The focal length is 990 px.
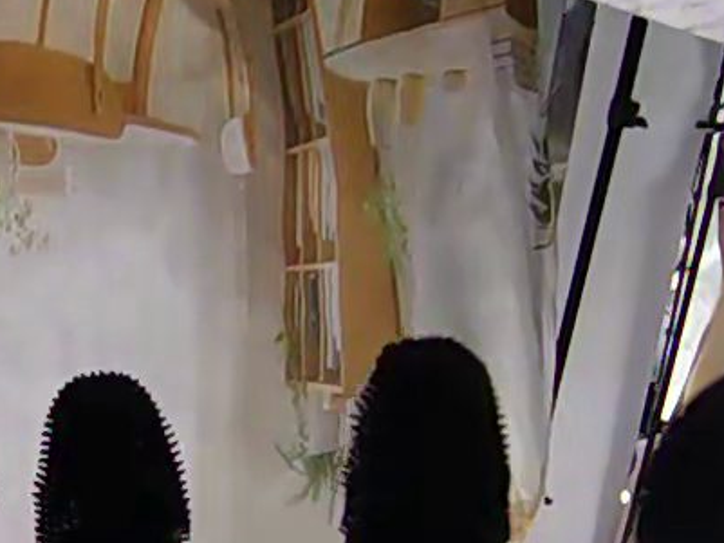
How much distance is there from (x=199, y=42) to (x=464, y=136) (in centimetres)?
56.8

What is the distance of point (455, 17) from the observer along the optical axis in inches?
51.80

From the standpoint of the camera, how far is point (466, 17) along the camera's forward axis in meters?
1.333

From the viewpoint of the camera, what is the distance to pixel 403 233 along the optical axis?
4.106 feet

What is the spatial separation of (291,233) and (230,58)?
17.8 centimetres

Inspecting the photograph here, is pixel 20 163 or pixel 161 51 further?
pixel 161 51

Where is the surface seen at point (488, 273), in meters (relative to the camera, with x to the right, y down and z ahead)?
(0.155, 0.006, 1.392)

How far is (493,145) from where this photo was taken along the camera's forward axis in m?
1.407

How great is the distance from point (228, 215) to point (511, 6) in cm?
68.1

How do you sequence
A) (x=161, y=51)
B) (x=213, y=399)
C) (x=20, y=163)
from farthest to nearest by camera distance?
(x=213, y=399)
(x=161, y=51)
(x=20, y=163)

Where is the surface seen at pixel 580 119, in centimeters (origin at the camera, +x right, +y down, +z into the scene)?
(29.7, -21.2, 157.9)

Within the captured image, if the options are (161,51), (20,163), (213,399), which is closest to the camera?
(20,163)

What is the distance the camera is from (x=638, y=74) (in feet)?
4.958

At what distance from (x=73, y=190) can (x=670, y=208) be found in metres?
1.489

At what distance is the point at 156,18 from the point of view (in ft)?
2.630

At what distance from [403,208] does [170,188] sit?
0.482m

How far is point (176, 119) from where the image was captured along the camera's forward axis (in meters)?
0.827

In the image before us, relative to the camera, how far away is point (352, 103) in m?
1.138

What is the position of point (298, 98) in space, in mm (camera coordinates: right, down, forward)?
(-66, -165, 989)

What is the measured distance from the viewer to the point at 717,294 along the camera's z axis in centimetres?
239.7

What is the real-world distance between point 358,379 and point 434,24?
457 mm

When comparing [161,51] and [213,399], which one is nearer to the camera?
[161,51]
